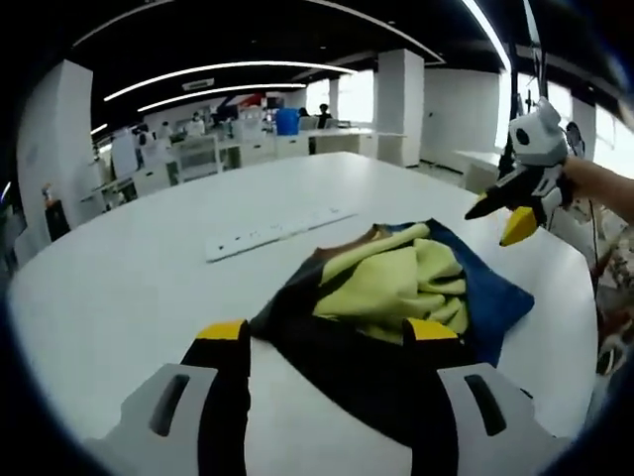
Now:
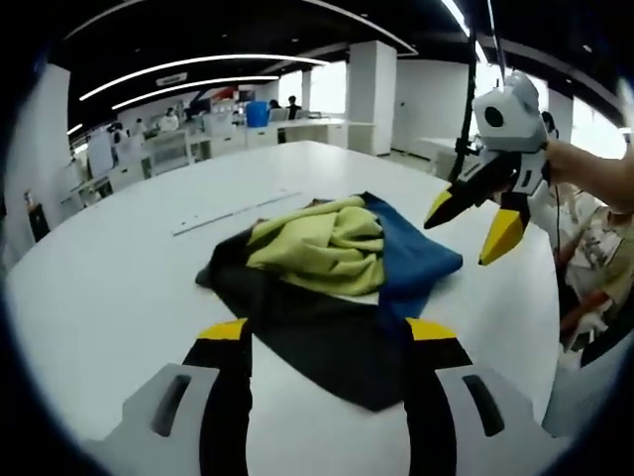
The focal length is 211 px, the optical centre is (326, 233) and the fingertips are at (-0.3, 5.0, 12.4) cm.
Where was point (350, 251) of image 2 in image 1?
[438, 298]
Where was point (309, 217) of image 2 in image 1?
[384, 254]
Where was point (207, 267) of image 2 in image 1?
[265, 314]
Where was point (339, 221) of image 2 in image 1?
[420, 260]
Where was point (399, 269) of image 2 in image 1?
[481, 313]
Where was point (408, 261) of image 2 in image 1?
[487, 304]
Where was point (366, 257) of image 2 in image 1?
[448, 302]
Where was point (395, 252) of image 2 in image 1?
[476, 294]
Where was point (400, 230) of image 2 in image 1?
[471, 265]
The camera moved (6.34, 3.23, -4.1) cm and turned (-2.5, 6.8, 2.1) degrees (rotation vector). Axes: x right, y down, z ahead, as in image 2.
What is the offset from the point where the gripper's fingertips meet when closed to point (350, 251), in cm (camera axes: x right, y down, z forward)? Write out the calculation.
Same point in image 1: (438, 298)
Lens distortion: too large to triangulate
Depth by eye ≈ 23.4 cm
Right of the camera = (x − centre x) × depth / focal length = (350 − 326) × 23.4 / 211 = 2.7 cm
Down from the camera = (y − centre y) × depth / focal length = (251 − 233) × 23.4 / 211 = 2.0 cm
Offset = (right, down, depth) − fingertips = (2.7, 2.0, 23.4) − (-0.3, 5.0, 12.4) = (3.0, -3.0, 11.0) cm
If I closed now, would that point be between the fingertips? no
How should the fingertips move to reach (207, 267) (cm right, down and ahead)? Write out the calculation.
Same point in image 1: (265, 314)
Lens distortion: noticeable, but triangulation still works here
With the camera's turn undone = (265, 314) rotated by (2.5, -6.8, -2.1) degrees = (241, 309)
Parallax in y = 309 − 267 = 42 px
Pixels from centre = 309 − 233 = 76 px
Depth = (focal length × move down − pixels from centre × move ahead) / parallax = (211 × 3.23 − 76 × (-4.1)) / 42 = (681.53 − (-311.6)) / 42 = 993.13 / 42 = 23.6 cm
Right of the camera ≈ -15.1 cm
Down from the camera ≈ 4.3 cm
Offset = (right, down, depth) − fingertips = (-15.1, 4.3, 23.6) − (-0.3, 5.0, 12.4) = (-14.8, -0.7, 11.2) cm
If I closed now, would that point be between the fingertips? no
